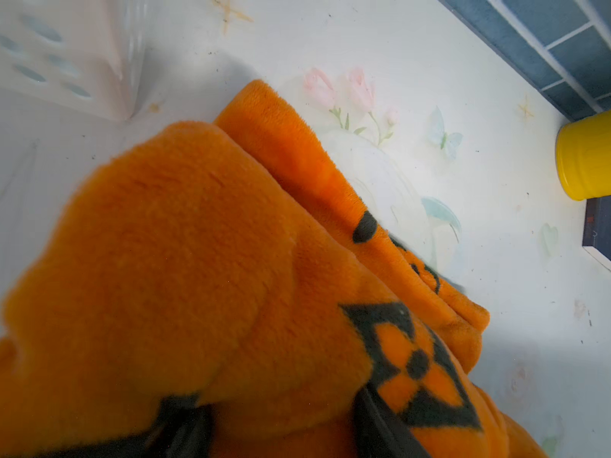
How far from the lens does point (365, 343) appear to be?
0.264ft

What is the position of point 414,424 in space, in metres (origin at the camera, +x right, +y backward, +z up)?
(0.033, -0.080, -0.057)

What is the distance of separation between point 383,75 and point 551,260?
0.283 meters

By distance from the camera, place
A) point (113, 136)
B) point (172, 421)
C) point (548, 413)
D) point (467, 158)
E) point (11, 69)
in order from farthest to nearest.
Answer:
point (548, 413) > point (467, 158) > point (113, 136) > point (11, 69) > point (172, 421)

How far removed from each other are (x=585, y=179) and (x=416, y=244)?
0.253 meters

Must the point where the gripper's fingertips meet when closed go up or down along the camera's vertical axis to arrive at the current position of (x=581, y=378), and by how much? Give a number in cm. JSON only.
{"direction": "down", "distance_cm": 11.7}

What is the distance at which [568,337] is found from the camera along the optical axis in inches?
12.68

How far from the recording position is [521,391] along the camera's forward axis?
270 millimetres

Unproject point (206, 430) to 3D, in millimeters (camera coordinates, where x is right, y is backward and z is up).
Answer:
(-29, -70, -55)

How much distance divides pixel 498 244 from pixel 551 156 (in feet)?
0.490

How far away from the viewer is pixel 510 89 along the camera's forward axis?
0.293 meters

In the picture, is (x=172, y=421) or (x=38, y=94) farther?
(x=38, y=94)

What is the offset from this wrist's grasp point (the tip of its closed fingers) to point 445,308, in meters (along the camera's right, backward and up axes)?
(0.106, -0.097, 0.000)

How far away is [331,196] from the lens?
0.142 meters

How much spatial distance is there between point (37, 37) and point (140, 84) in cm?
5.8

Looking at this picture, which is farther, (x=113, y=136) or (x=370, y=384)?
(x=113, y=136)

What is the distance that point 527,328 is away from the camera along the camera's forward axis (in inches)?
11.09

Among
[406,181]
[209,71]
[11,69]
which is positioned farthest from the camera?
[406,181]

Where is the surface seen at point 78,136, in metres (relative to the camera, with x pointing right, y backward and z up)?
(-0.104, -0.111, 0.040)

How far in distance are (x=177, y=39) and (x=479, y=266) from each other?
0.936 ft

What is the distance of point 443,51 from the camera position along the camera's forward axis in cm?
24.5

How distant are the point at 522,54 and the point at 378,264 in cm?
32.1

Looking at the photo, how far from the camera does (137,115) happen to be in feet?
0.405

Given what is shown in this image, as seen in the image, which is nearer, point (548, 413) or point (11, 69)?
point (11, 69)

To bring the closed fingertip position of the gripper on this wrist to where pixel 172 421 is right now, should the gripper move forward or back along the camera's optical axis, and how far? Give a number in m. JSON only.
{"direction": "back", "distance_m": 0.031}

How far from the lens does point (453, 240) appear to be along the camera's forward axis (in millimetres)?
235

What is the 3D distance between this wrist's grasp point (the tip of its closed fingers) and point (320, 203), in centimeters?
8.3
